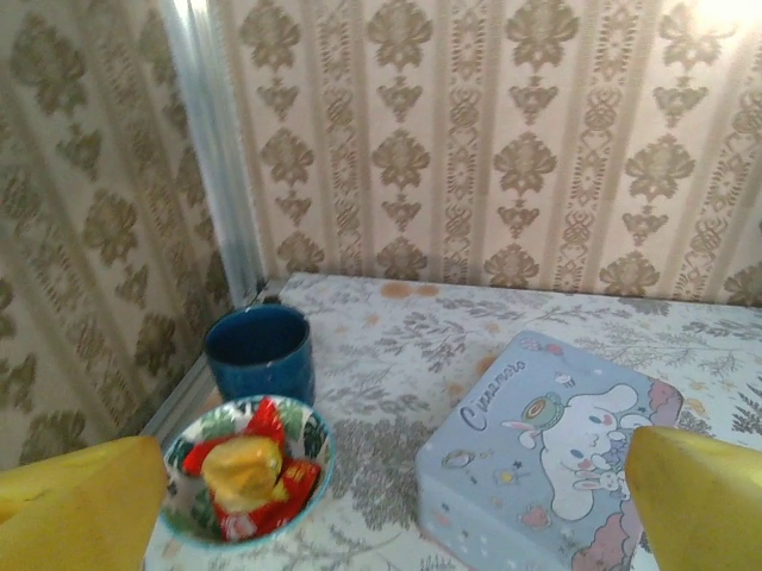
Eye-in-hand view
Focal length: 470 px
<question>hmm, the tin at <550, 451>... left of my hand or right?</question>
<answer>right</answer>
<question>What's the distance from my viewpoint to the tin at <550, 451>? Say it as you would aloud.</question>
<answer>thirty centimetres</answer>
